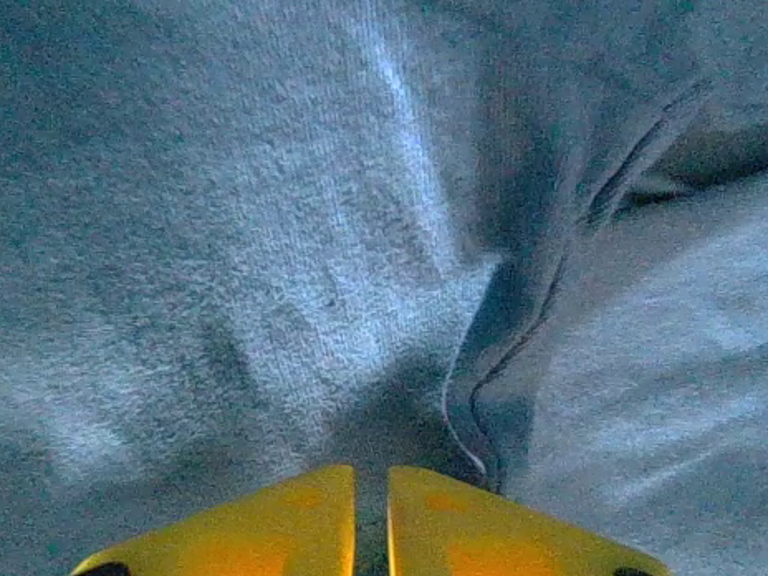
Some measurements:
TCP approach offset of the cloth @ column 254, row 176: 2 centimeters.
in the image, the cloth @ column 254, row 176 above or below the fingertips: Above.
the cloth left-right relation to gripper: Left.
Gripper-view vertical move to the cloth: Up.
